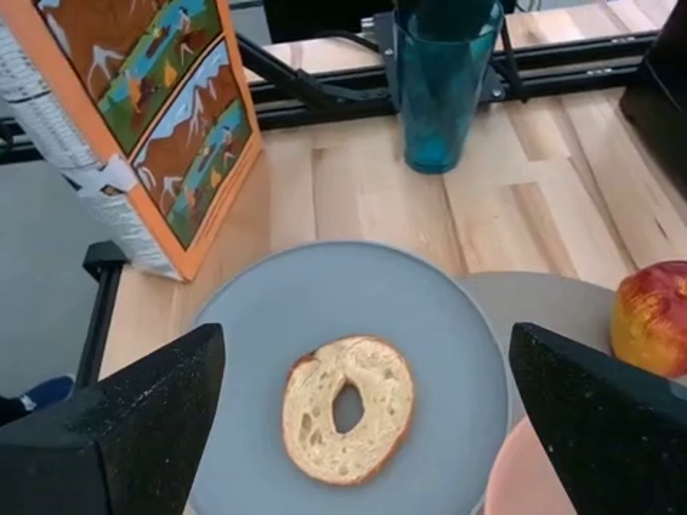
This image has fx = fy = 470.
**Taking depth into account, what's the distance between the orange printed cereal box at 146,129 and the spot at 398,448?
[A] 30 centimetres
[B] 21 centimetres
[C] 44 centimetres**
A

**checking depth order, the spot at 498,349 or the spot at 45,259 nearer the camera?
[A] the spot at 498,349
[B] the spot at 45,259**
A

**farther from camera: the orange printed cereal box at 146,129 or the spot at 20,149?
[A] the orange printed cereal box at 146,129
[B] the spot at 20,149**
B

